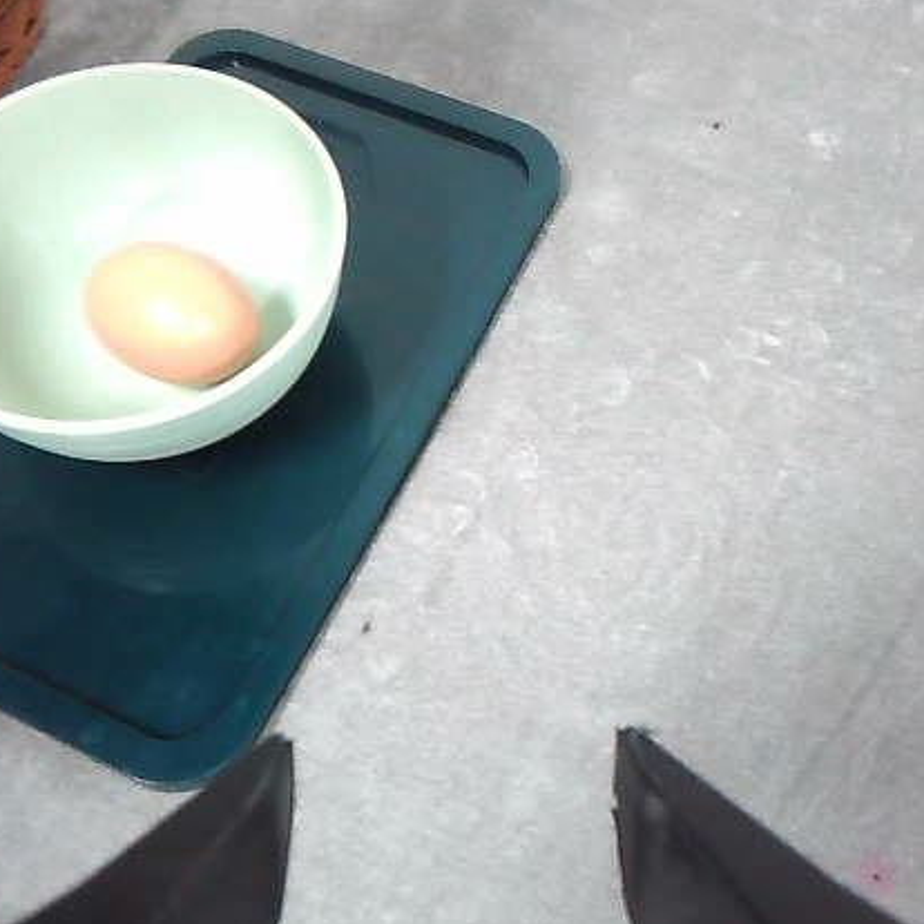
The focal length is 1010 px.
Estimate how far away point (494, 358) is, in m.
0.349
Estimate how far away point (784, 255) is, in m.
0.367
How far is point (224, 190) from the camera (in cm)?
33.1
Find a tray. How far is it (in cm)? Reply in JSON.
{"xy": [130, 605], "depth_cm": 30.7}
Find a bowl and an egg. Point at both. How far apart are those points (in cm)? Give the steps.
Bowl: pixel (85, 164), depth ≈ 32.4 cm
Egg: pixel (166, 304), depth ≈ 30.7 cm
Gap across the image ≈ 5.7 cm
Depth gap = 32.4 - 30.7 = 1.7 cm
Total distance = √(gap across the image² + depth gap²) = √(5.7² + 1.7²) = 5.9 cm
